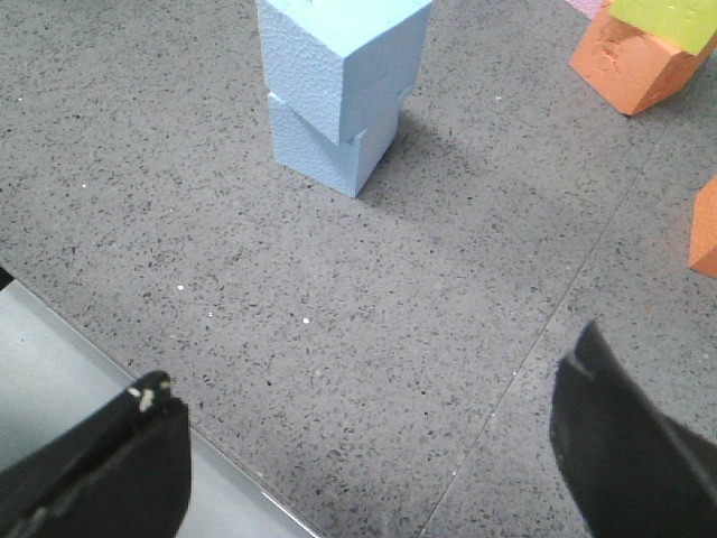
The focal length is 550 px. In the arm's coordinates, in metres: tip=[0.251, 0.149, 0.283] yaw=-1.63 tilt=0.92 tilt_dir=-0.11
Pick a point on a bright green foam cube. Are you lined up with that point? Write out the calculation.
Bright green foam cube: pixel (686, 22)
Where the gripper would land if it went straight down: (347, 516)
Offset right in the picture ~ 0.203 m
Offset up in the picture ~ 0.259 m
Picture right, in the arm's axes = (cos(yaw), sin(yaw)) = (cos(-1.63), sin(-1.63)) = (-0.059, -0.998)
Picture up, in the arm's axes = (-sin(yaw), cos(yaw)) = (0.998, -0.059)
Move = offset right * picture right + offset up * picture up = 0.203 * (-0.059, -0.998) + 0.259 * (0.998, -0.059) = (0.247, -0.218) m
Goal = tip + move = (0.251, 0.149) + (0.247, -0.218) = (0.498, -0.069) m
Distance to move = sqrt(0.247**2 + (-0.218)**2) = 0.329 m
Lined up (within 0.02 m)? 0.329 >= 0.02, so no
